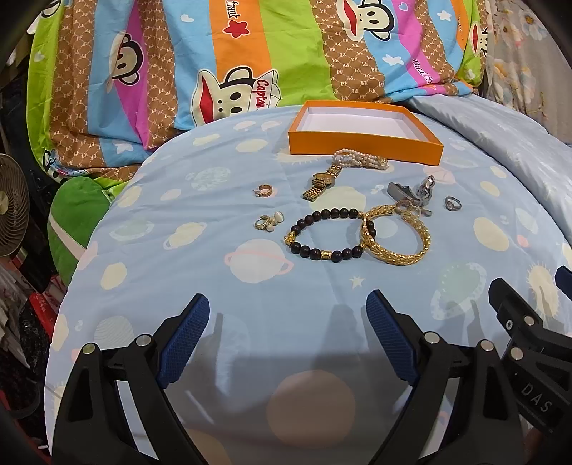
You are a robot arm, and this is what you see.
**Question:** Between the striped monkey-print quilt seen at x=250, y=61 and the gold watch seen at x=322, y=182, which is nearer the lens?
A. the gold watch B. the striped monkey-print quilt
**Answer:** A. the gold watch

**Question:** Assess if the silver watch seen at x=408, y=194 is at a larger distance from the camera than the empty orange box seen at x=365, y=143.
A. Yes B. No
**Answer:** B. No

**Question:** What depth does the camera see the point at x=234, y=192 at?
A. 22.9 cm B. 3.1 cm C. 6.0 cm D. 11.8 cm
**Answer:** A. 22.9 cm

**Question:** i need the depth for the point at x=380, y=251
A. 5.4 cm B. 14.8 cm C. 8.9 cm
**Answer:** B. 14.8 cm

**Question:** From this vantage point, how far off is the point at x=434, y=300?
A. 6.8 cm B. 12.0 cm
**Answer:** B. 12.0 cm

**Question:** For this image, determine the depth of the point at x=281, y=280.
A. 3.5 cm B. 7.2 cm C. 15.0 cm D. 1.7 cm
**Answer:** C. 15.0 cm

